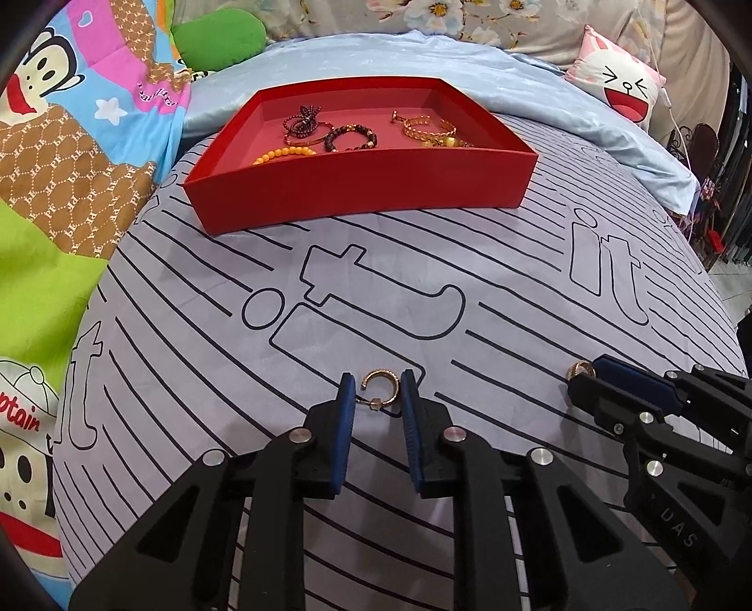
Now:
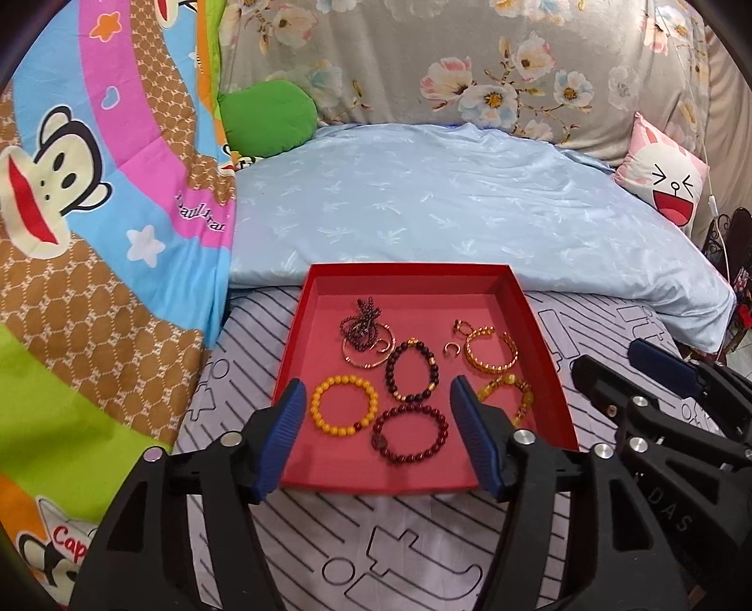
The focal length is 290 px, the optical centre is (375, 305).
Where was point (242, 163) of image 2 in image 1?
[196, 76]
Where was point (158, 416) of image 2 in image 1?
[103, 234]
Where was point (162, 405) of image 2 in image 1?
[108, 224]
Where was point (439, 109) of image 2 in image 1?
[385, 19]
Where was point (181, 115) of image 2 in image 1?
[143, 30]
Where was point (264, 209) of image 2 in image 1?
[217, 87]
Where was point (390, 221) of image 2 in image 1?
[331, 72]
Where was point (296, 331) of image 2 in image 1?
[240, 119]
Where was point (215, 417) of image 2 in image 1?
[158, 210]
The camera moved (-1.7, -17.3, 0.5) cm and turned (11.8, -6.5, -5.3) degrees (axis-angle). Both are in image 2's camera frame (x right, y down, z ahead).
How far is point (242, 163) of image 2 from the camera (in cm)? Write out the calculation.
Match in image 1: (196, 76)
Lens distortion: too large to triangulate
Depth by eye: about 66.8 cm
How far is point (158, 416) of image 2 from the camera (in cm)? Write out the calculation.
Match in image 1: (103, 234)
Lens distortion: too large to triangulate
Depth by eye: about 22.9 cm
